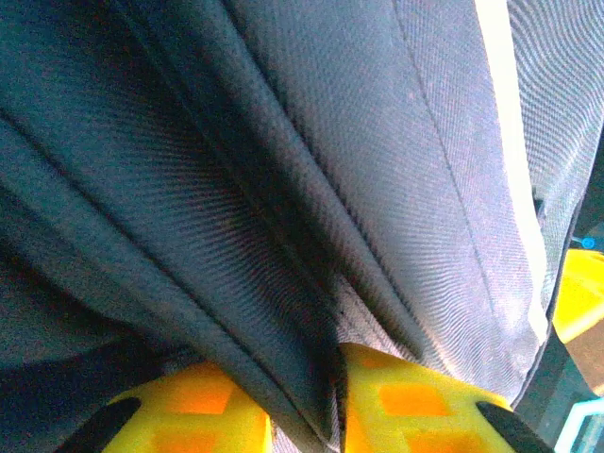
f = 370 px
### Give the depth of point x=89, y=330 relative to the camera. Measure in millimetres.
67 millimetres

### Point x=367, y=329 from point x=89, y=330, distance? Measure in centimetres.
6 centimetres

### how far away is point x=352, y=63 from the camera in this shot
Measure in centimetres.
6 centimetres

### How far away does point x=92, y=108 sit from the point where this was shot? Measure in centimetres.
5 centimetres

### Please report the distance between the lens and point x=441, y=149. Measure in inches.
3 inches

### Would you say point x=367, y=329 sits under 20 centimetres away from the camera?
yes

